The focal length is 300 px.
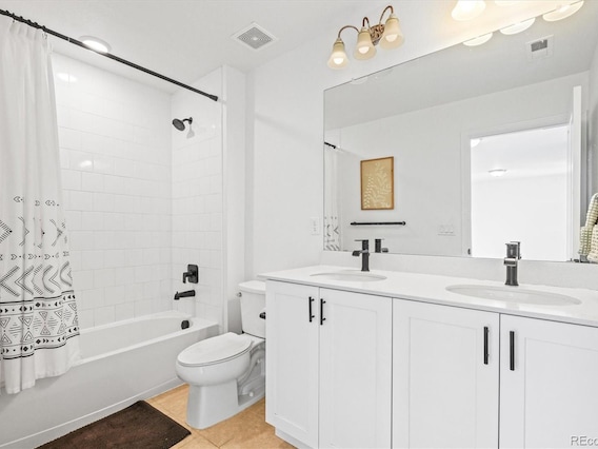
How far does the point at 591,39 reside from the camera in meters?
1.26

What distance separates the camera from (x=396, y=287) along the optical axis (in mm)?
1302

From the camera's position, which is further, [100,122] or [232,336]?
[100,122]

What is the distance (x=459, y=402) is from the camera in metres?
1.05

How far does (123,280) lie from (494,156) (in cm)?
290

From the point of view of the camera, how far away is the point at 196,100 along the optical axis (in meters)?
2.80

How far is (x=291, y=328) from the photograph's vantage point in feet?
5.08

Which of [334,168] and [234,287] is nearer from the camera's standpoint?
[334,168]

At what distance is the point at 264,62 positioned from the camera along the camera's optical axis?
247 cm

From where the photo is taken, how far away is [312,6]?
1.85 m

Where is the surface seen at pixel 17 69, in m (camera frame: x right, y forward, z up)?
(-1.52, 1.65, 0.84)

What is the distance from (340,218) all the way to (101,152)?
211 centimetres

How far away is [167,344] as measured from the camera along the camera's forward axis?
88.2 inches

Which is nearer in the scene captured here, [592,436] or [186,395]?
[592,436]

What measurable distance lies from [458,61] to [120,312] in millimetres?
3068

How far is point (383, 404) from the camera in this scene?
4.00 ft

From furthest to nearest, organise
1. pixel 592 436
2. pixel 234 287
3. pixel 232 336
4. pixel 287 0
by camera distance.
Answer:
pixel 234 287
pixel 232 336
pixel 287 0
pixel 592 436

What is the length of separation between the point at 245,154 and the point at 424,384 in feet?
7.05

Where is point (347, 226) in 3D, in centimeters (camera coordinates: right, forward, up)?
(32, 199, -1)

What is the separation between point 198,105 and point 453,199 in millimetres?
2291

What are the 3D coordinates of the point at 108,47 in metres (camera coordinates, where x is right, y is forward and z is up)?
(-1.40, 2.25, 1.30)

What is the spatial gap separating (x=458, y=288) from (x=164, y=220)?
2.63 m

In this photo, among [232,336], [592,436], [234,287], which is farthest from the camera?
[234,287]
